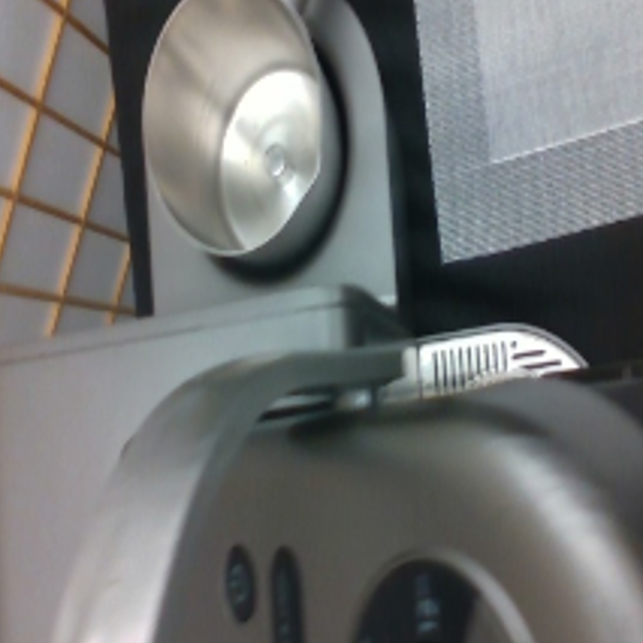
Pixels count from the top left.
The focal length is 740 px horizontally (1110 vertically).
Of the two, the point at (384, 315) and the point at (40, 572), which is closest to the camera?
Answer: point at (40, 572)
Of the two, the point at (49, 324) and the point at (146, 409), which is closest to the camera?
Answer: point at (146, 409)
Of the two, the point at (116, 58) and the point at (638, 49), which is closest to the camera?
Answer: point at (638, 49)
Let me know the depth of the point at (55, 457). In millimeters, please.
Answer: 293
